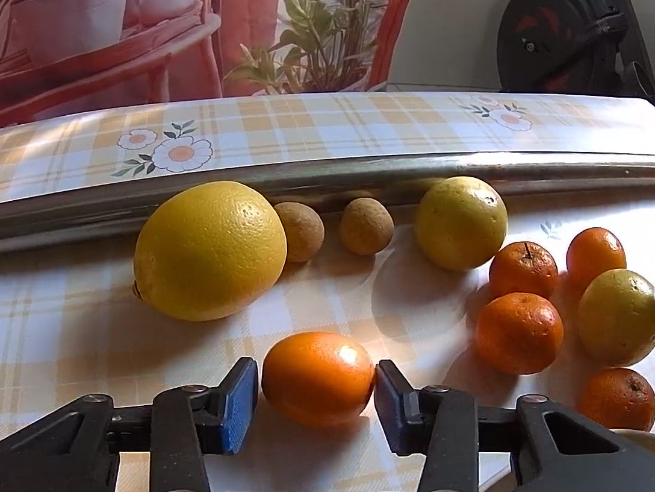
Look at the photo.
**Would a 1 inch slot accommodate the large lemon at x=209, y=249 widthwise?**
no

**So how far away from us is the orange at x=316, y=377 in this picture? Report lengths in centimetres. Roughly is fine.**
approximately 13 centimetres

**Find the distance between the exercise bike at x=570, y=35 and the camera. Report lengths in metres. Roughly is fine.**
approximately 0.91 metres

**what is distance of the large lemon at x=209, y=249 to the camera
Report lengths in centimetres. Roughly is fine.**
approximately 16 centimetres

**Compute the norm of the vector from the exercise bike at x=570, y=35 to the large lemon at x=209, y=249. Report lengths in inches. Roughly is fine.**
approximately 46 inches

